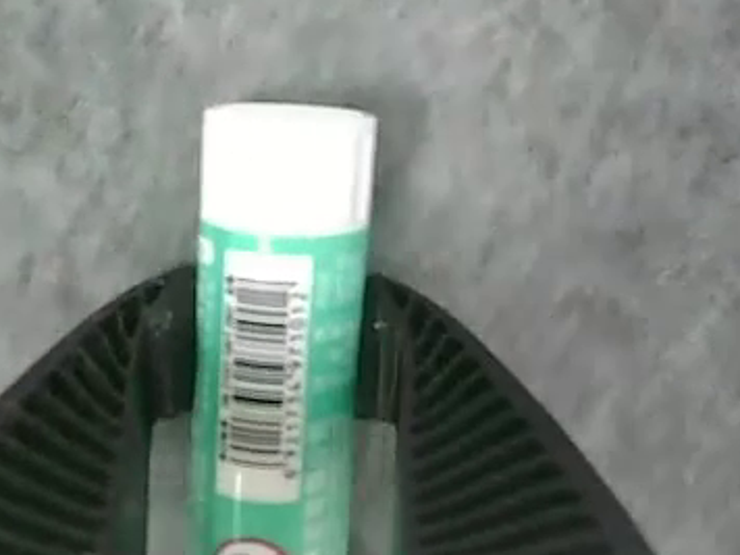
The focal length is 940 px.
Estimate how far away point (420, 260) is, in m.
0.13
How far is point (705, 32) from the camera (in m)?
0.13
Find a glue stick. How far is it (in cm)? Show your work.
Pixel: (285, 167)
Edge pixels: (196, 375), (354, 382)
Span in the image = √((354 - 196)² + (382 - 375)²) = 158 px
Real span ≈ 2.0 cm
Distance from the camera = focal length · real span / span in the image = 940 · 2.0 / 158 = 11.9 cm
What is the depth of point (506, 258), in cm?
13.4
